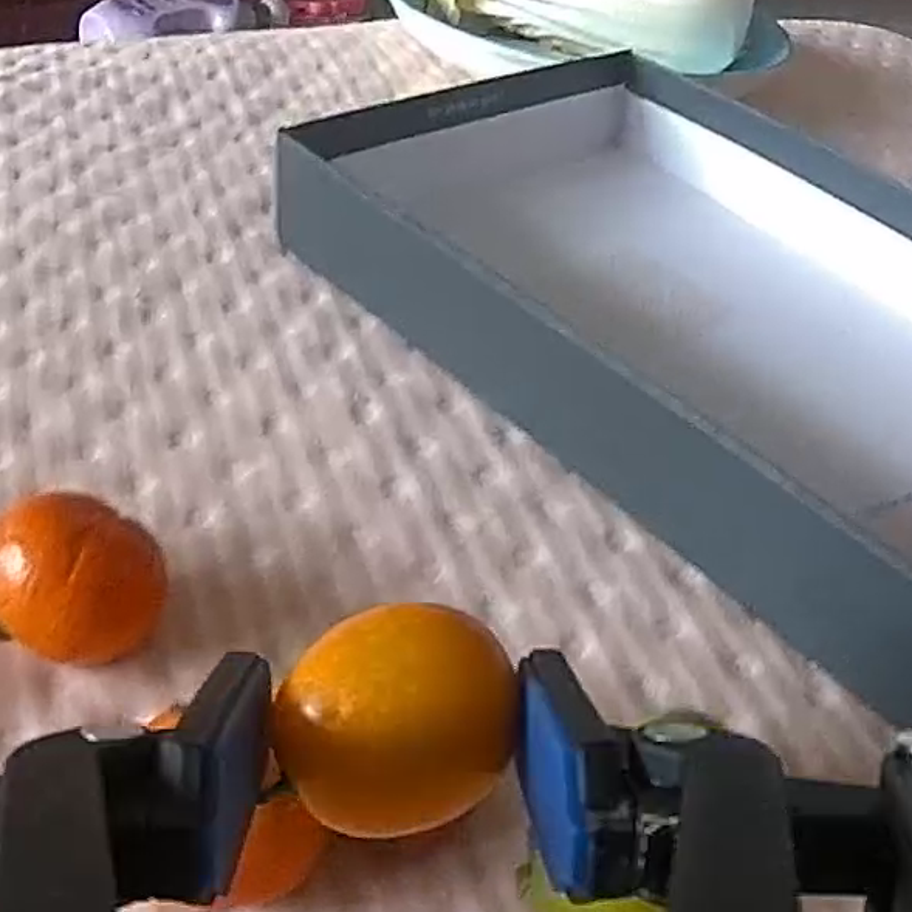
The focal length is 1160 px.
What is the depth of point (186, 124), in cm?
46.4
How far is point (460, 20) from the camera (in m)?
0.56
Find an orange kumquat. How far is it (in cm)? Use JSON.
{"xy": [394, 744], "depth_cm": 13.6}
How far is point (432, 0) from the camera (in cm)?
55.3
